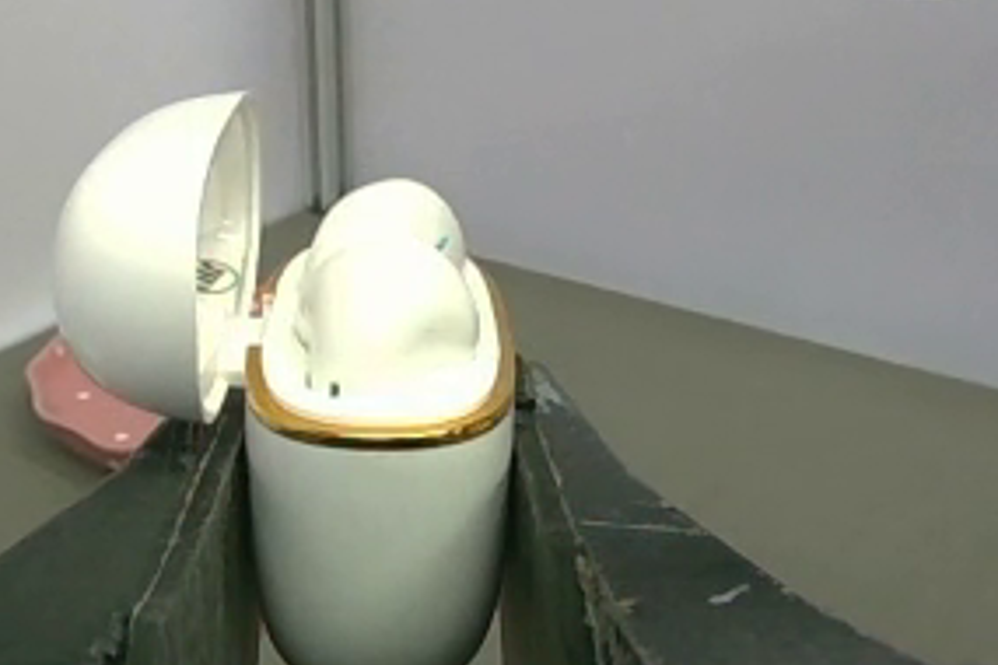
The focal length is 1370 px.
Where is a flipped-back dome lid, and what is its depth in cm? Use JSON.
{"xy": [155, 257], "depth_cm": 10.4}
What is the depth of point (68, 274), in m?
0.107
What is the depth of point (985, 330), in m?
0.796
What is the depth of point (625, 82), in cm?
89.2
